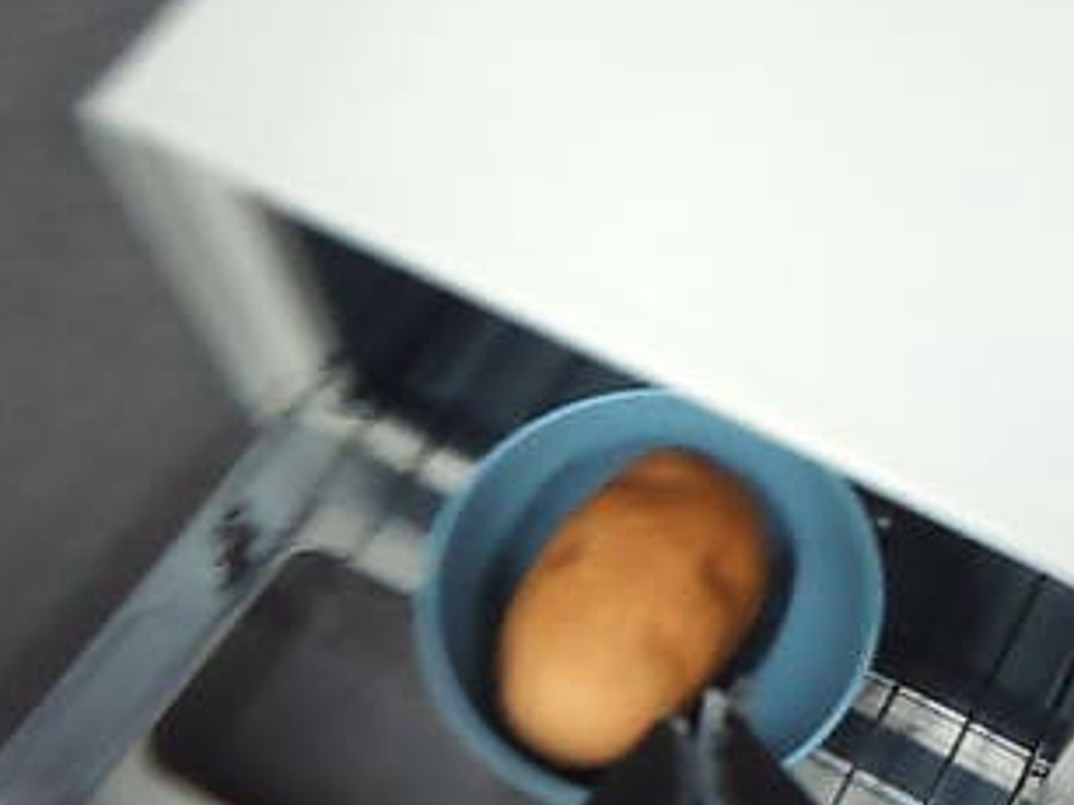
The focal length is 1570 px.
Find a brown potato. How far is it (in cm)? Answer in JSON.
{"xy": [638, 596], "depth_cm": 41.0}
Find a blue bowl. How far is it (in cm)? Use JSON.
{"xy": [802, 663], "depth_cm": 44.3}
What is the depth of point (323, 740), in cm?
52.7
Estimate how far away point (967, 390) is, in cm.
35.6
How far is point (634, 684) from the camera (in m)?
0.404
